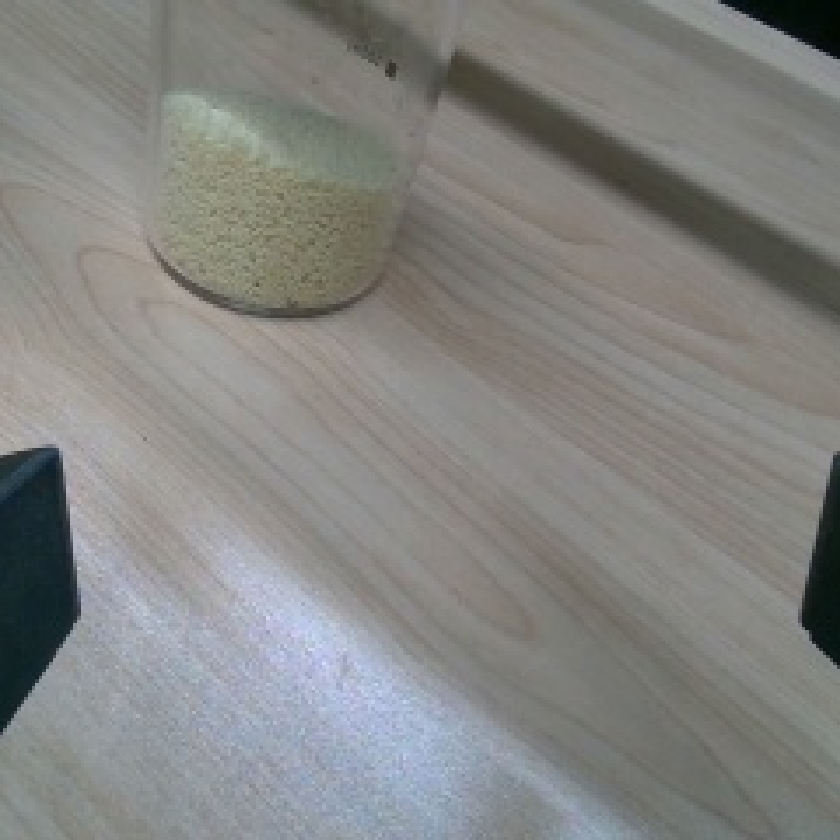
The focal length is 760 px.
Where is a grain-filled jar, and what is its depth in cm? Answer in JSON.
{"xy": [295, 78], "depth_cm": 13.2}
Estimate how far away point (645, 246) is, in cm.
23.0
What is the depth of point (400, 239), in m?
0.201
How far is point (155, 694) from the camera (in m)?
0.110
